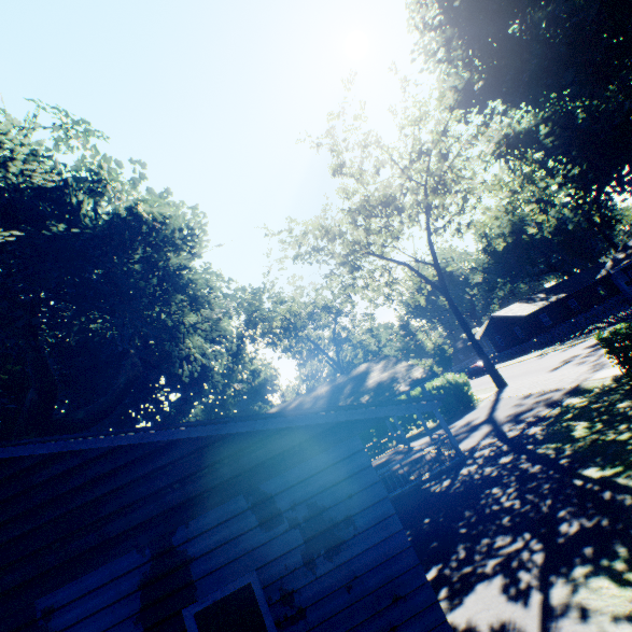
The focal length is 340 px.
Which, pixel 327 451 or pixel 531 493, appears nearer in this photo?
pixel 327 451

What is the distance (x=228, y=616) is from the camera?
10624 millimetres

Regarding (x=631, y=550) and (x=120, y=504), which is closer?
(x=120, y=504)

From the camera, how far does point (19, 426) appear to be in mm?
17681

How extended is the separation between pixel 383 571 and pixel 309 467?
1.66 m

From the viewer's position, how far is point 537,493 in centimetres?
907

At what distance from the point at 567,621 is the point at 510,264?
70.5 metres

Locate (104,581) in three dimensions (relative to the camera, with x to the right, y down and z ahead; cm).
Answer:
(-284, 357, 464)

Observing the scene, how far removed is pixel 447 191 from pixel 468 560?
25.2 metres

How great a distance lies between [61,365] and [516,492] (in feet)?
77.8

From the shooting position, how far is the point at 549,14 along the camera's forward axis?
21208mm

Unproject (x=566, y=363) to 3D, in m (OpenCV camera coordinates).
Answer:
(17.87, 3.37, 24.85)

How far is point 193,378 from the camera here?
26396 millimetres

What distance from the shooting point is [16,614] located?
14.7 ft

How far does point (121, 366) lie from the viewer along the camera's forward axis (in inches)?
877

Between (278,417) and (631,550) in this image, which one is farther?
(631,550)

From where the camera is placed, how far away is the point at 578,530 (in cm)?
692

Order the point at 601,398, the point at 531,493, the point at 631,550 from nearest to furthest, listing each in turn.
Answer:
the point at 631,550 → the point at 531,493 → the point at 601,398

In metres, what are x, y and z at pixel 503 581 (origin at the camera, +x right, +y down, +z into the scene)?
(3.48, 4.95, 6.53)

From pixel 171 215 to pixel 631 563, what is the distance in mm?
20387

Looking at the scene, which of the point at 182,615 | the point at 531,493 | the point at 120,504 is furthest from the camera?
the point at 531,493

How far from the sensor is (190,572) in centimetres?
471

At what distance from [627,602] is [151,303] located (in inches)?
746
